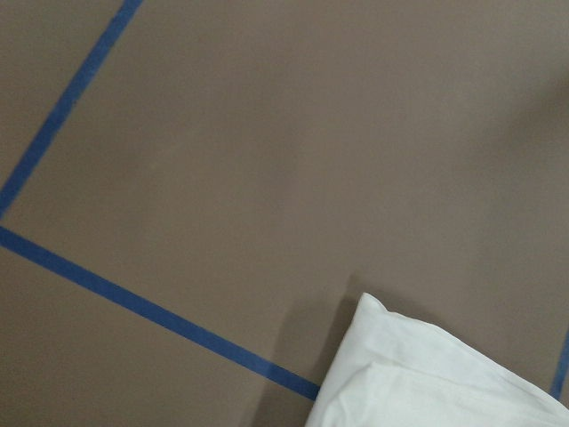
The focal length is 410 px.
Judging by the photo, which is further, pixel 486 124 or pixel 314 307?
pixel 486 124

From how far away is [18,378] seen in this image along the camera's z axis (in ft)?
0.787

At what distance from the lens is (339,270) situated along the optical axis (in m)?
0.288

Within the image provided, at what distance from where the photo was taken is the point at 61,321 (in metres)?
0.248

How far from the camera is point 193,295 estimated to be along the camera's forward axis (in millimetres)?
266

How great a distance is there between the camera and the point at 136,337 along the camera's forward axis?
0.256 m

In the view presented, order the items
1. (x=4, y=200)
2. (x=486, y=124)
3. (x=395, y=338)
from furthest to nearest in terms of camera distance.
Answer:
(x=486, y=124) → (x=395, y=338) → (x=4, y=200)

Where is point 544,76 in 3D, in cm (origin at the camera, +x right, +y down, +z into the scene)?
(21.7, -11.7, 34.4)

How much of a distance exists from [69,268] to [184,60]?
156 mm

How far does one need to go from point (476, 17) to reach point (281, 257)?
10.07 inches

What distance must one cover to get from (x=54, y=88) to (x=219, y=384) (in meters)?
0.216

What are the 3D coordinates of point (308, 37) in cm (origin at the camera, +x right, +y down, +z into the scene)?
(1.7, -13.1, 30.5)

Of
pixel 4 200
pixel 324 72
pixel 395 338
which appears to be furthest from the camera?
pixel 324 72

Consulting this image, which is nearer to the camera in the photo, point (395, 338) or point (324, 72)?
point (395, 338)

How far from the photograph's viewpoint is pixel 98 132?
0.874ft

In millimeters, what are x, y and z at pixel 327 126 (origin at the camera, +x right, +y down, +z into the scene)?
(31, -65, 299)

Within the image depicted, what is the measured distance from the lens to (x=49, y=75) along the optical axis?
0.265 metres

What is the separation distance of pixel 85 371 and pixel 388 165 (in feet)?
0.794

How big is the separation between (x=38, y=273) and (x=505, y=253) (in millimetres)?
324

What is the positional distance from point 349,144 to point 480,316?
15.9cm

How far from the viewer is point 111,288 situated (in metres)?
0.256

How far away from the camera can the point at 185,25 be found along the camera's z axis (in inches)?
11.30

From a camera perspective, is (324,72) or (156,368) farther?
(324,72)
